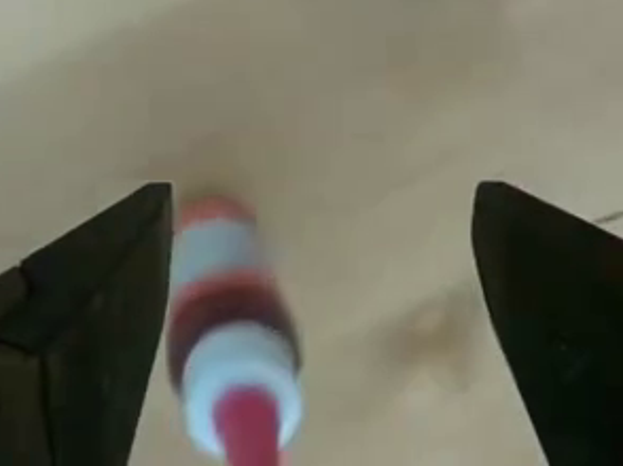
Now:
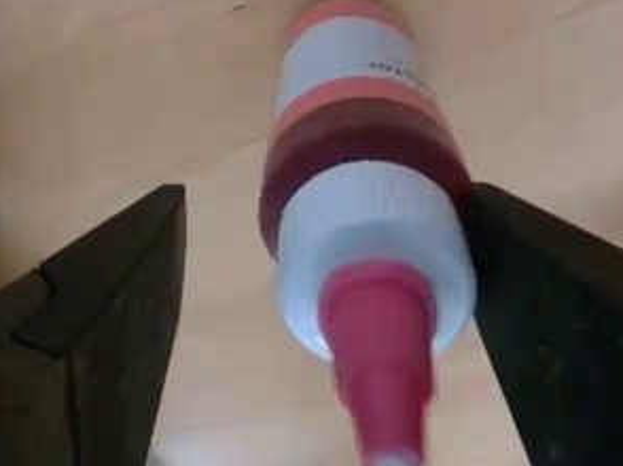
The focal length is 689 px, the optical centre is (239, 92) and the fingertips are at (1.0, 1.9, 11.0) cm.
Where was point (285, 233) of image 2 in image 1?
[187, 378]
